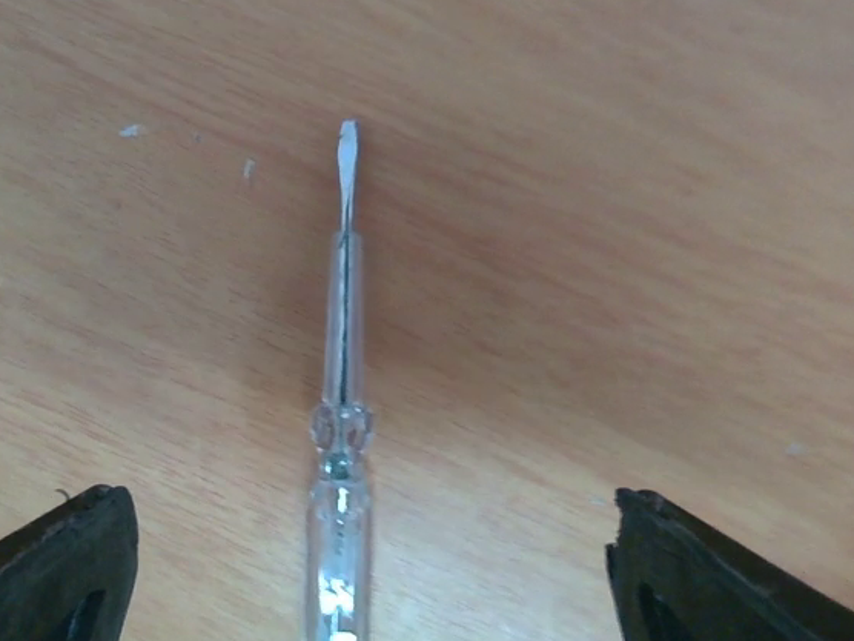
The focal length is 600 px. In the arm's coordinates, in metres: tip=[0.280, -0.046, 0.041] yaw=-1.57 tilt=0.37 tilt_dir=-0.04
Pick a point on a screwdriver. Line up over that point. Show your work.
Screwdriver: pixel (337, 587)
Going straight down, the gripper lands at: (370, 453)
Error right in the picture: about -0.007 m
Error up in the picture: about -0.032 m
Picture right, in the arm's axes = (cos(yaw), sin(yaw)) = (cos(-1.57), sin(-1.57)) = (0.001, -1.000)
Picture up, in the arm's axes = (-sin(yaw), cos(yaw)) = (1.000, 0.001)
Move = error right * picture right + error up * picture up = -0.007 * (0.001, -1.000) + (-0.032) * (1.000, 0.001) = (-0.032, 0.007) m
New position = tip + move = (0.280, -0.046) + (-0.032, 0.007) = (0.248, -0.039) m
Length of the move = sqrt((-0.032)^2 + 0.007^2) = 0.033 m
Already lined up (within 0.02 m)? 0.033 >= 0.02, so no
